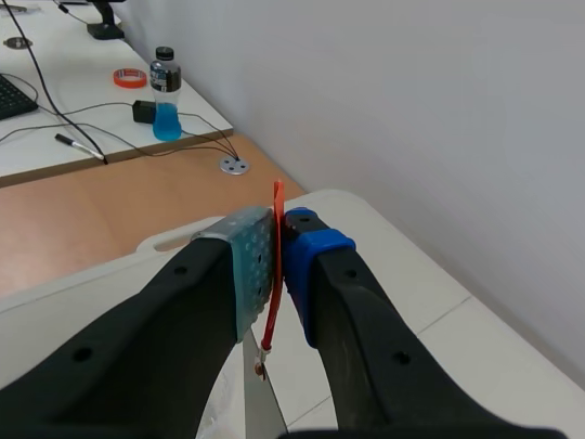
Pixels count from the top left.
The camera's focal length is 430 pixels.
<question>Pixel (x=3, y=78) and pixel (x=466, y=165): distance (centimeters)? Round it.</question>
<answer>117 centimeters</answer>
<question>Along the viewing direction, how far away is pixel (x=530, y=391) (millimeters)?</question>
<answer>468 millimeters</answer>
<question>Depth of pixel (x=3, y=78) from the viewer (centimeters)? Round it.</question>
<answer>113 centimeters</answer>
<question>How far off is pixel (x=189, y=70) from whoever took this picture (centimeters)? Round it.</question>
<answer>131 centimeters</answer>
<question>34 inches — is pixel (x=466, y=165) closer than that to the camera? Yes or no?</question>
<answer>Yes</answer>
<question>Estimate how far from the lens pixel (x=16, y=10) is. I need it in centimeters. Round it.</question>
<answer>150 centimeters</answer>
